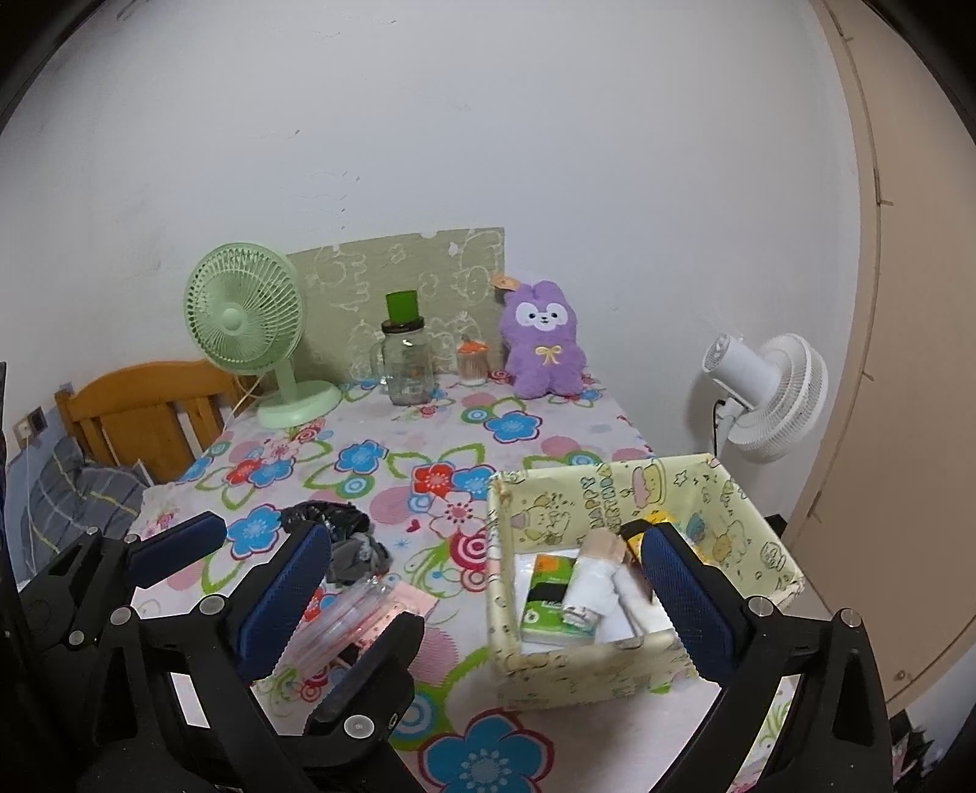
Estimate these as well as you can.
Input: With view-space z negative in front of the camera, would the green pack or the purple bunny have a z of smaller magnitude? Pick the green pack or the purple bunny.
A) the green pack
B) the purple bunny
Output: A
Input: Would the green pack have a smaller row number than the purple bunny in an image array where row 0 is the top?
A) no
B) yes
Output: A
